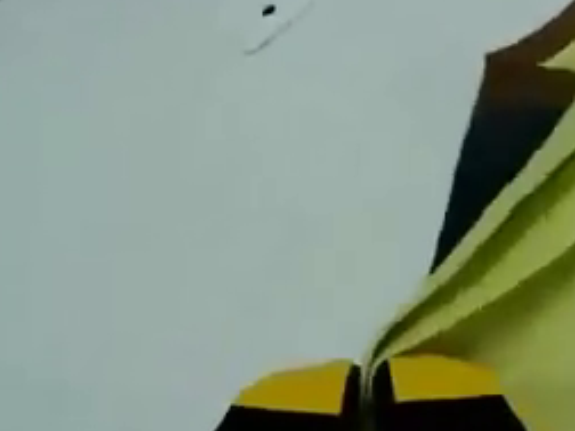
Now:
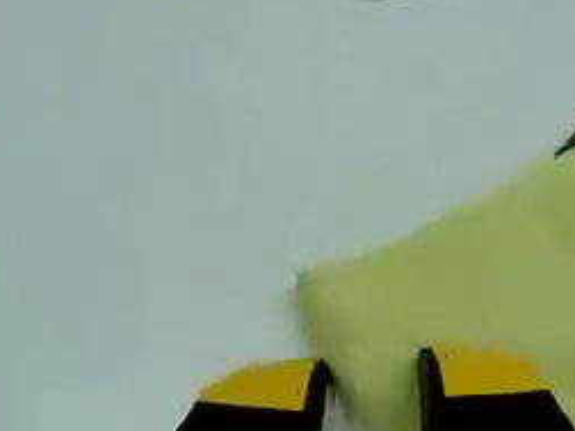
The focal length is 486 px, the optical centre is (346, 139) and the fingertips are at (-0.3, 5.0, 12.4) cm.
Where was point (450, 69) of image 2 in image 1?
[350, 72]
